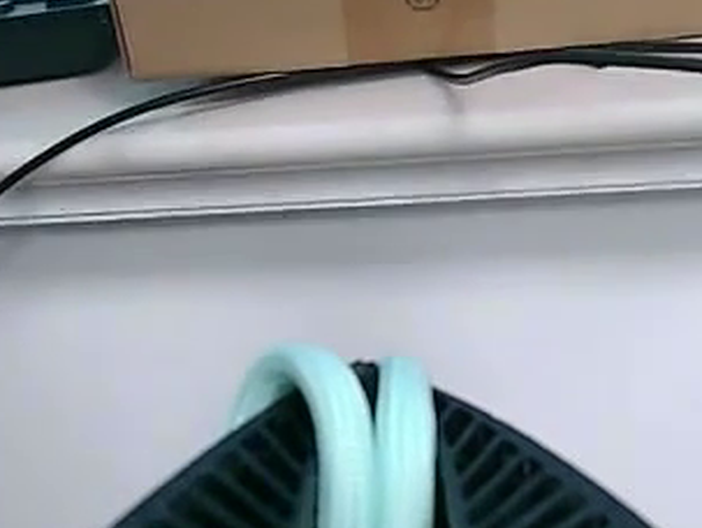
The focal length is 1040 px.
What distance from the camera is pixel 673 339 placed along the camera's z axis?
322 millimetres

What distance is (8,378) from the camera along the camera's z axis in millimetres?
357

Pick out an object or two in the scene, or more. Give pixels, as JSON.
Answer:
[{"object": "mint pull cord", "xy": [341, 515]}]

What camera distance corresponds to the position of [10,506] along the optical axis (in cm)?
38.4

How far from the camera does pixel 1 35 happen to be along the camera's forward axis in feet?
1.14

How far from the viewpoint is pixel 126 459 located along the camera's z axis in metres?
0.36

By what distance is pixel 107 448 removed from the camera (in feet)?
1.19

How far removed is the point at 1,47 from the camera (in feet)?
1.15

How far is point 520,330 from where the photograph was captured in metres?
0.33
